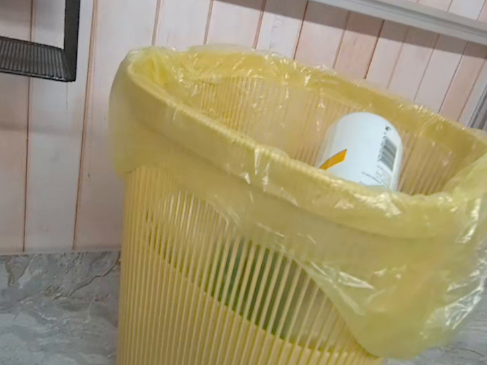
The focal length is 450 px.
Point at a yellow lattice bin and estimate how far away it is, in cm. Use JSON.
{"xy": [292, 276], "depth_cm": 23.9}
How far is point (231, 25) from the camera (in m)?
0.58
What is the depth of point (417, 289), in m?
0.22
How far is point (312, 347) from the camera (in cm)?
25.4
